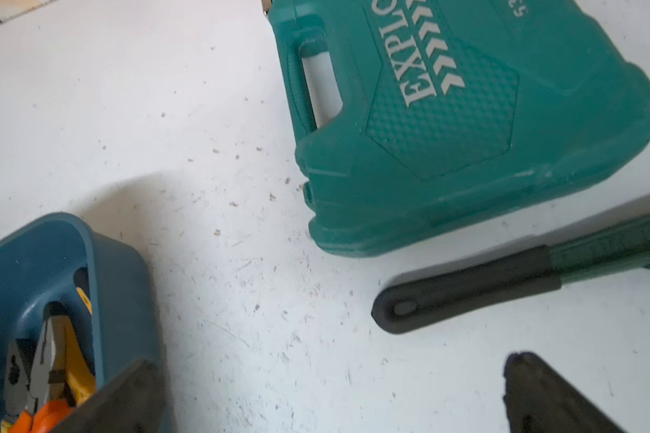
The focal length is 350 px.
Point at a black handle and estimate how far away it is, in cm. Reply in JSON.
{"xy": [416, 304], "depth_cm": 21.6}
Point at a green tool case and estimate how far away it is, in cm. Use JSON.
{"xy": [500, 108], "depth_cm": 19.7}
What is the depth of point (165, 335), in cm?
26.9
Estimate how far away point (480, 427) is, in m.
0.195
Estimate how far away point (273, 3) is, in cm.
28.2
